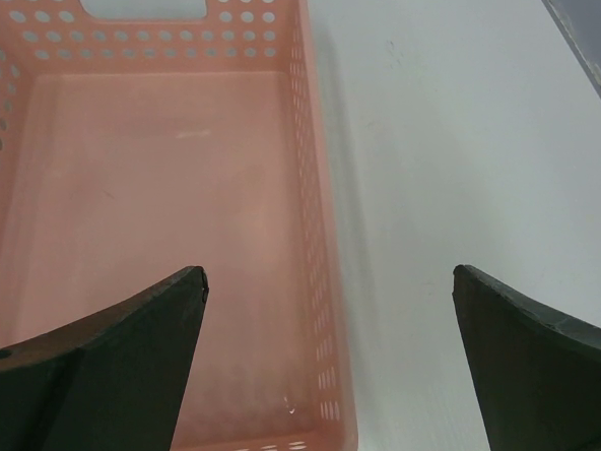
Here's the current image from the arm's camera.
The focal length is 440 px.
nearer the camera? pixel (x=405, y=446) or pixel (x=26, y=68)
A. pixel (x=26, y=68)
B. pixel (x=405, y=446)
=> B.
